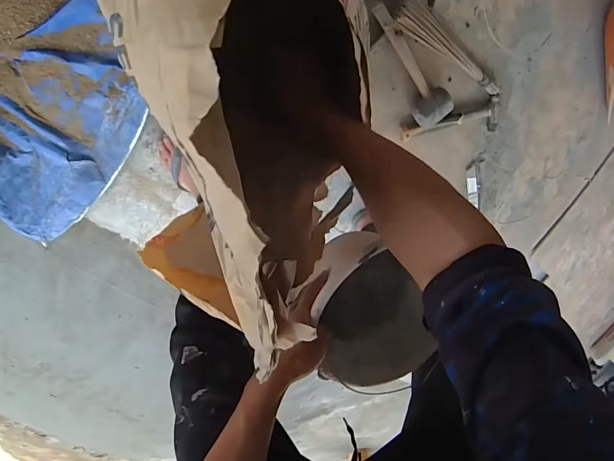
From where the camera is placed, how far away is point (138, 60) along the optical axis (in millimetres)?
153

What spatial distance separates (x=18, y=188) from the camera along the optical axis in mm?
696

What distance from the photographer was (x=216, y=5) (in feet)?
0.45

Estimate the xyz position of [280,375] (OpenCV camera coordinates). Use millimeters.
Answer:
(-25, 167, 435)

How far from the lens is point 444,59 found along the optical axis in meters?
0.77

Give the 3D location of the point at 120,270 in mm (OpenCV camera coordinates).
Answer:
(-474, 112, 941)

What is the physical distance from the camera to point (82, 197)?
0.73m

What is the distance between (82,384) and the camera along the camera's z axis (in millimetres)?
1281

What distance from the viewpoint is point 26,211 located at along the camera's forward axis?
0.72m

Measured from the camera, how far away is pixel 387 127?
838 millimetres

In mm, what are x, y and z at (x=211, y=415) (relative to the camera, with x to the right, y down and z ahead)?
(-104, 221, 423)

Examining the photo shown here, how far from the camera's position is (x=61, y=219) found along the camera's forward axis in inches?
30.38
